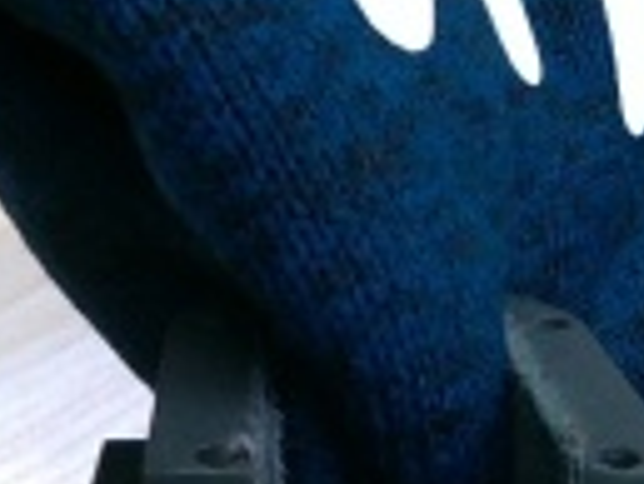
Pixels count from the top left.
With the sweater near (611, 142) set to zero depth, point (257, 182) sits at -0.039 meters.
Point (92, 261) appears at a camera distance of 0.101 meters.
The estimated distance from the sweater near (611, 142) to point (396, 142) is 0.043 meters.
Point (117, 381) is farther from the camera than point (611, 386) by 0.215 meters.
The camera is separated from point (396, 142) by 0.088 meters.
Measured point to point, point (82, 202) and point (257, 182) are 0.022 meters apart.
